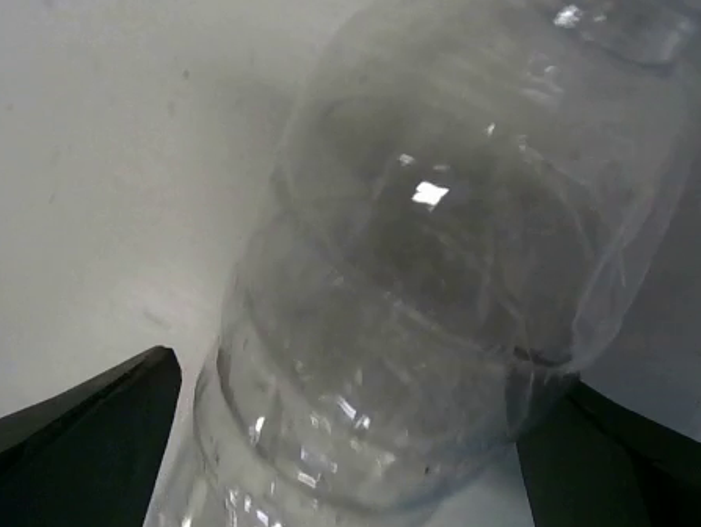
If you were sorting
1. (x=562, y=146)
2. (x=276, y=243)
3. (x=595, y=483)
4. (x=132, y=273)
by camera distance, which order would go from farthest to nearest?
(x=132, y=273) → (x=276, y=243) → (x=562, y=146) → (x=595, y=483)

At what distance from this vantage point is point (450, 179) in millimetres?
127

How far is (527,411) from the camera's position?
133 mm

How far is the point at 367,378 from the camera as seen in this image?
0.150m

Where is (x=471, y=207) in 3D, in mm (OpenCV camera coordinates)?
(25, -11, 128)

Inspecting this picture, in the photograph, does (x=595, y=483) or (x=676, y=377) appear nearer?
(x=595, y=483)

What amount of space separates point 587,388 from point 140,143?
128mm

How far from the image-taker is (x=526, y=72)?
0.113m

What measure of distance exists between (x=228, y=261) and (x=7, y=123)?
81mm

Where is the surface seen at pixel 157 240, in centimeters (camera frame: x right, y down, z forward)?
(-5.8, -0.7, 18.7)

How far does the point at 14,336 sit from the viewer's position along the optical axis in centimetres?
26.3

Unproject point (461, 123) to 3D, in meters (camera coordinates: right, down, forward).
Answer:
(0.022, -0.027, 0.122)

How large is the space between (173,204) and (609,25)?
0.120m

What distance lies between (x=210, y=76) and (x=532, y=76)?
0.075m

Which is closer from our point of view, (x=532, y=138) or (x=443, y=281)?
(x=532, y=138)

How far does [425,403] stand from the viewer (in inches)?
5.70

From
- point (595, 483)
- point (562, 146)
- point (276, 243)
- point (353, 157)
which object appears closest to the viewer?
point (595, 483)

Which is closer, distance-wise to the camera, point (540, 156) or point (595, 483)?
point (595, 483)

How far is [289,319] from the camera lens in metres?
0.160

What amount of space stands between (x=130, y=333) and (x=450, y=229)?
0.138 m

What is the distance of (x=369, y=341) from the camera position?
14.8cm

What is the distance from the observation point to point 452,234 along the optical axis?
13.2 cm

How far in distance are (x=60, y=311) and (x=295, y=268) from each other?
12.6 centimetres
